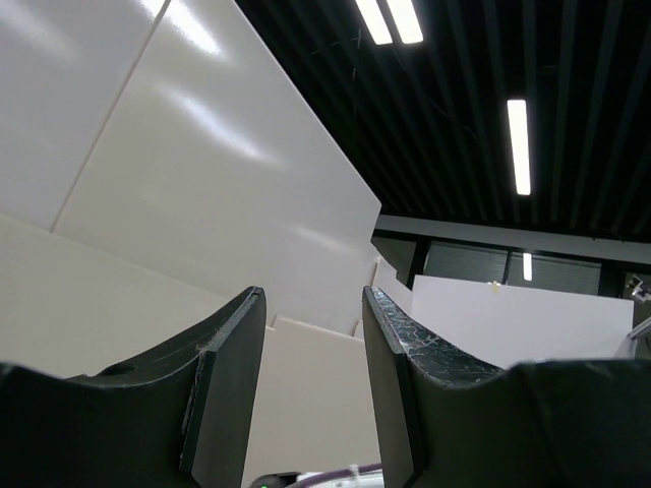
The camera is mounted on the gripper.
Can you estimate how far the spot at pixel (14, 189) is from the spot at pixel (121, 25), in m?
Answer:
Approx. 0.35 m.
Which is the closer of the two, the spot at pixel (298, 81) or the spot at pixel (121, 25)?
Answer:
The spot at pixel (121, 25).
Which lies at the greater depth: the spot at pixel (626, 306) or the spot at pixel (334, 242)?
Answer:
The spot at pixel (626, 306).
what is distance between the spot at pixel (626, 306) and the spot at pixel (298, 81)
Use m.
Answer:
Approx. 2.27 m.
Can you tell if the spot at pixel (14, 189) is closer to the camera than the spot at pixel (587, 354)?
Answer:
Yes.
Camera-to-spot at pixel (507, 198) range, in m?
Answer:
Approx. 3.45 m.
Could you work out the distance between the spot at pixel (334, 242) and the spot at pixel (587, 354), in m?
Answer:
Approx. 1.33 m.
